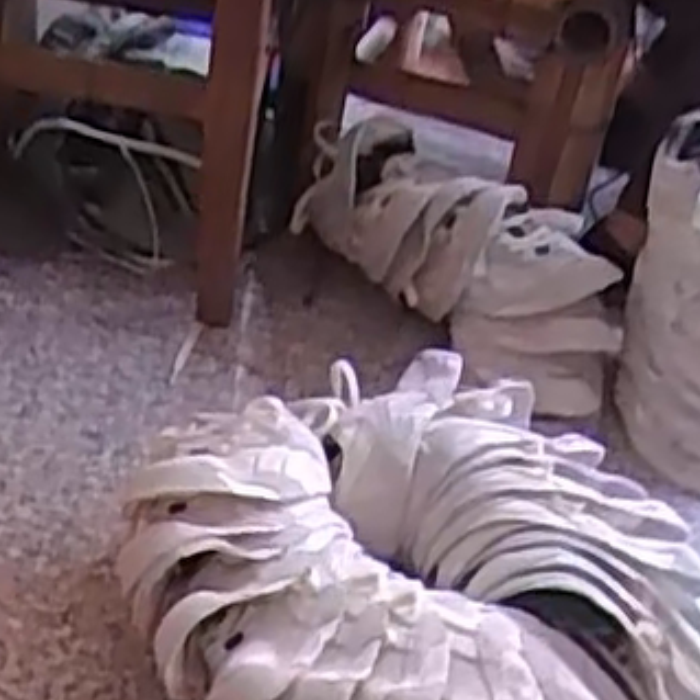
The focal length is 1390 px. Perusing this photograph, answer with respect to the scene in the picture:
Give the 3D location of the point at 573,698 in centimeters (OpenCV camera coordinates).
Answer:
(13.4, 20.8, 82.9)

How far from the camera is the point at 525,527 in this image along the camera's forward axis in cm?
92.0

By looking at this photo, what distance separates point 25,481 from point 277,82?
40.4cm

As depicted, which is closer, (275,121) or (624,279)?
(624,279)

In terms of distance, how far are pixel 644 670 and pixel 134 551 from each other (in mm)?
315

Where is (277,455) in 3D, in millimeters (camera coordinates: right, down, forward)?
(-47, 68, 900)

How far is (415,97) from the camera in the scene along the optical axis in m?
1.34

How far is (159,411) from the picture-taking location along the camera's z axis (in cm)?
114.2

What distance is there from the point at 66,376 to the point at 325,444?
28.9 cm

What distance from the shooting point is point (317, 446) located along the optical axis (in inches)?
37.52

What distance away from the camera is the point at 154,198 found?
1.26 m

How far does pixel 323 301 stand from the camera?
1.31 m

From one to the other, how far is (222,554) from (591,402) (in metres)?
0.41

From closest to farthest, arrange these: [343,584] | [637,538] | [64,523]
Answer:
[343,584]
[637,538]
[64,523]

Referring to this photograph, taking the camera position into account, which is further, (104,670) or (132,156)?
(132,156)

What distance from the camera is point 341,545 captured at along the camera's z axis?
878 millimetres

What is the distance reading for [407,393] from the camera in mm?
1005

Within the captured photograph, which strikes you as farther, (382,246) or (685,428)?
(382,246)

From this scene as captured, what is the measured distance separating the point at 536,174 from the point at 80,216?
40.5cm

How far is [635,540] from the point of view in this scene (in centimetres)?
93.5

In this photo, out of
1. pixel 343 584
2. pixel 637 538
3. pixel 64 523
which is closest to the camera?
pixel 343 584

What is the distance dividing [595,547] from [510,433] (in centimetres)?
10.4

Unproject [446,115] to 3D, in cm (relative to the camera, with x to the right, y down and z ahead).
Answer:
(9.3, -22.8, 139.3)
